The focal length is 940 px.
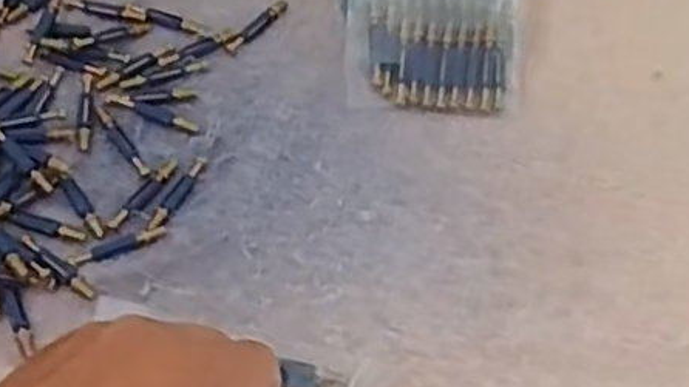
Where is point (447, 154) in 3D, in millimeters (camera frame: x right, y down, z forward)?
(43, -17, 410)

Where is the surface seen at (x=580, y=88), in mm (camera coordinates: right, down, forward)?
(105, -48, 437)

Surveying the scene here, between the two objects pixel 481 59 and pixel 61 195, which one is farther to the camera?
pixel 481 59

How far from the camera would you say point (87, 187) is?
0.379m

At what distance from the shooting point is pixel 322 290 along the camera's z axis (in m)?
0.372

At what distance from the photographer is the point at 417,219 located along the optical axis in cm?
39.1

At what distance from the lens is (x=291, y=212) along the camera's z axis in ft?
1.267

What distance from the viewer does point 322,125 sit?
0.410m

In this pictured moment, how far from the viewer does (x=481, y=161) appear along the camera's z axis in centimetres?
41.1

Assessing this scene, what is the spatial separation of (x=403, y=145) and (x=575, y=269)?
0.280ft

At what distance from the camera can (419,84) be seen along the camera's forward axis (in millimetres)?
422

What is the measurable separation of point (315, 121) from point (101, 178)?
3.78 inches

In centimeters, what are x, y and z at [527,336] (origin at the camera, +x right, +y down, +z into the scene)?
(6.9, 5.4, 37.2)

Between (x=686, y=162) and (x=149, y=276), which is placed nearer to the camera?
(x=149, y=276)

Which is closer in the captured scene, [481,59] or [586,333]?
[586,333]

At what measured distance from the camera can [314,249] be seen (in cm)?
38.0

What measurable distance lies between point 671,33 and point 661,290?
0.137m

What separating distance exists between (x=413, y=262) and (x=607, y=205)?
88 mm

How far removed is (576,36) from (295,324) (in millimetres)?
197

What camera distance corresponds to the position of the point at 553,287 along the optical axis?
0.384 m

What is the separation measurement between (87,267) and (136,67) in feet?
0.330
